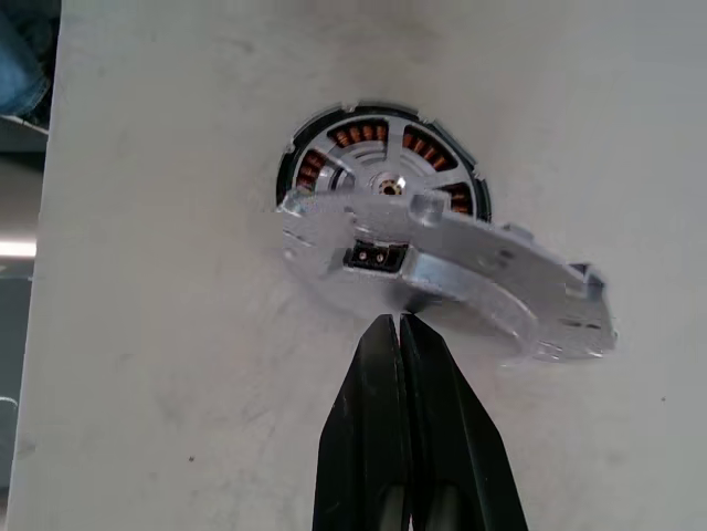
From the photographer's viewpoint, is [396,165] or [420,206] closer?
[420,206]

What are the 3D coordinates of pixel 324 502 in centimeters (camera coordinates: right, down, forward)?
(-0.3, 3.3, 6.0)

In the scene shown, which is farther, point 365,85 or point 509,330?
point 365,85

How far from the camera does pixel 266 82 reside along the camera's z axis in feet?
0.686

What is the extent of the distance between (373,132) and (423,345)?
13.6 centimetres

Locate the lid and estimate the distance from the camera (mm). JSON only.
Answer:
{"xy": [474, 259], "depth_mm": 88}

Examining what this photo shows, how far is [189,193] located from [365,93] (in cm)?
9.7

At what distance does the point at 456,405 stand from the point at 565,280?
0.034 m

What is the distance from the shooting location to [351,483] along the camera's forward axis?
2.40 inches

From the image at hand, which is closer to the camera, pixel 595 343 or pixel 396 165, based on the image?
pixel 595 343

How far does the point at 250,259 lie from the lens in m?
0.183

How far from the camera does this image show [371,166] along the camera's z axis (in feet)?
0.631

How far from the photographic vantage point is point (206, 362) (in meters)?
0.167

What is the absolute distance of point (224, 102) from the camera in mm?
202

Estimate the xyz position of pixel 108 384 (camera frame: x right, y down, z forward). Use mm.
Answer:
(-87, 43, 157)

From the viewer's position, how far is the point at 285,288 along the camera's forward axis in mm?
183

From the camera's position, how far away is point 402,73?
0.734 feet
